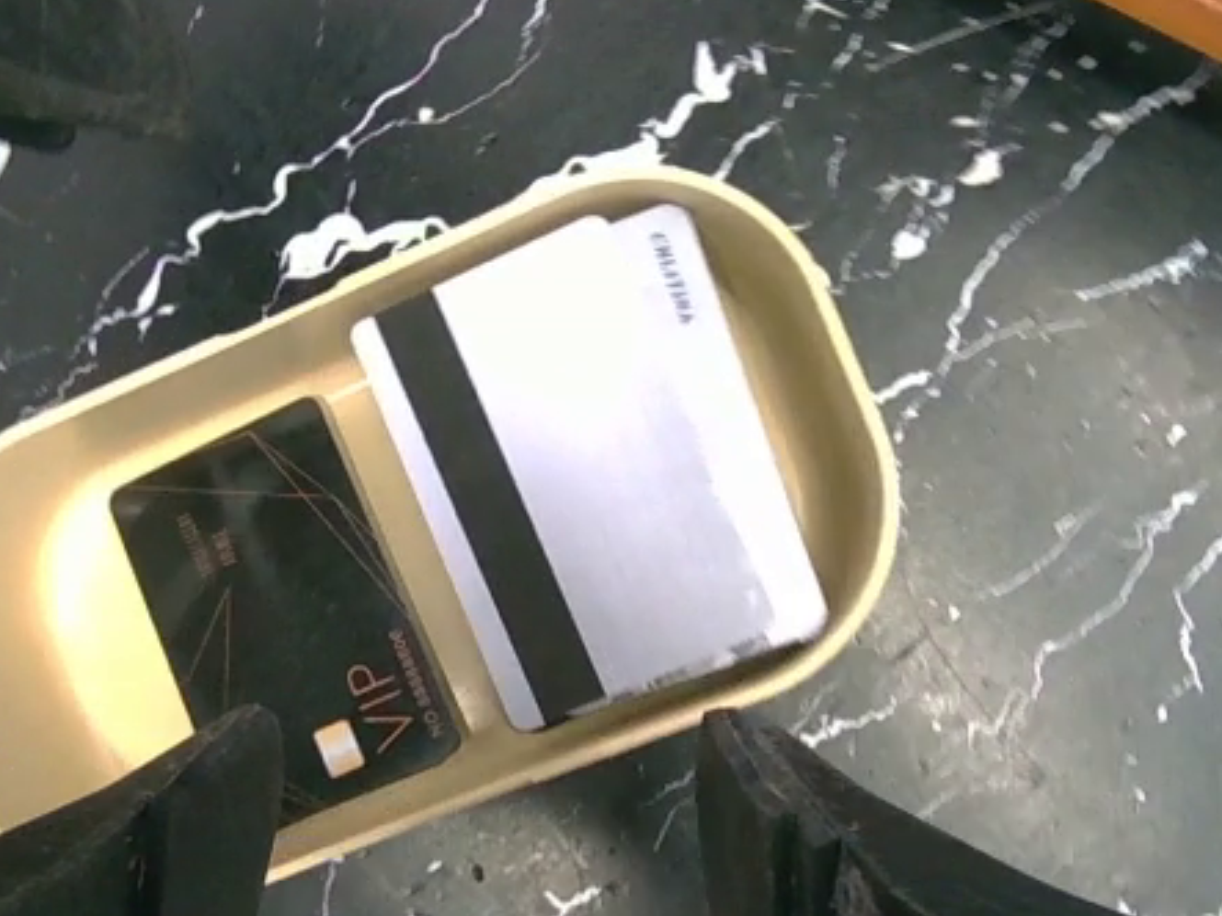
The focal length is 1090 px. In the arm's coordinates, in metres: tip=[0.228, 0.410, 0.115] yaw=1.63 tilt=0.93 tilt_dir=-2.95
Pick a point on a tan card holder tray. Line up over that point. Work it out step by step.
Tan card holder tray: pixel (42, 663)
Going straight down, the gripper lands at: (544, 704)
Offset right in the picture ≈ -0.117 m
Offset up in the picture ≈ 0.006 m
Picture right, in the arm's axes = (cos(yaw), sin(yaw)) = (cos(1.63), sin(1.63)) = (-0.059, 0.998)
Picture up, in the arm's axes = (-sin(yaw), cos(yaw)) = (-0.998, -0.059)
Move = offset right × picture right + offset up × picture up = -0.117 × (-0.059, 0.998) + 0.006 × (-0.998, -0.059) = (0.001, -0.117) m
New position = tip + move = (0.228, 0.410) + (0.001, -0.117) = (0.229, 0.293) m
Length of the move = √(0.001² + (-0.117)²) = 0.117 m
Lined up already (within 0.02 m)? 0.117 ≥ 0.02, so no
